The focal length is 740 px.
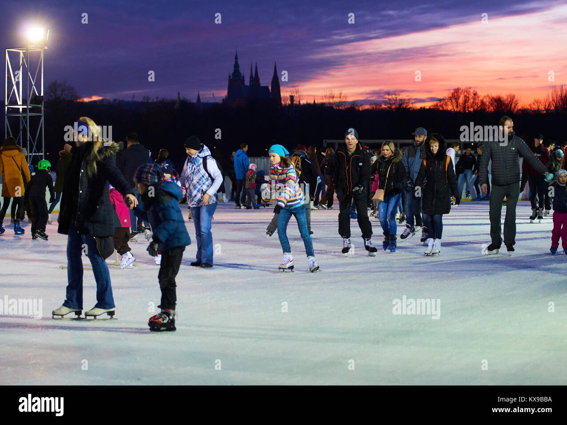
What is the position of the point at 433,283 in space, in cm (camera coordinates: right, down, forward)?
(159, 76, 782)

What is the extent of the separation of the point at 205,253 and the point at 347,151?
2524mm

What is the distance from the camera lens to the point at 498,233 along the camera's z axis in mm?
10243

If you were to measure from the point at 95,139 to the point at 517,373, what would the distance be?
12.0 ft

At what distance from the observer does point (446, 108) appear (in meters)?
77.8

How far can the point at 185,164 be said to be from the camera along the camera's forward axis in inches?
371

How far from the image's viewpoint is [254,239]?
12.7 metres

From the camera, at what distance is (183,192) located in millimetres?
6944

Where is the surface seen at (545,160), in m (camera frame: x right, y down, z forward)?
(6.11, -1.21, 17.14)

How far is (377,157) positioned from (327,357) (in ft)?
39.8

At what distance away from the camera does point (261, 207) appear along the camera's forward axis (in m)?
22.0

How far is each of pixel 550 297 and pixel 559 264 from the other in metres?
2.41

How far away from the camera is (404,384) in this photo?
4182 millimetres

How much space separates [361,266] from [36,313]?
4274mm

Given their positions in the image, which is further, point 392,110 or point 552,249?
point 392,110

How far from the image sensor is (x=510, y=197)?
400 inches

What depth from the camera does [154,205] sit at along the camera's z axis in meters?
5.83

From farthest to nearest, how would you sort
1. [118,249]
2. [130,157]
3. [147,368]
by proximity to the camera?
[130,157] > [118,249] > [147,368]

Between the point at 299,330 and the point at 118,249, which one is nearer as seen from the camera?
the point at 299,330

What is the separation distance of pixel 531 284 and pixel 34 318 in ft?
16.2

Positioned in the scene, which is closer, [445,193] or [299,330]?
[299,330]

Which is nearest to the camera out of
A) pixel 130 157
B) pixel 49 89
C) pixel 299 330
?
pixel 299 330

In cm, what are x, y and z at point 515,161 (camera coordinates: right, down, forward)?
(321, -70, 1016)
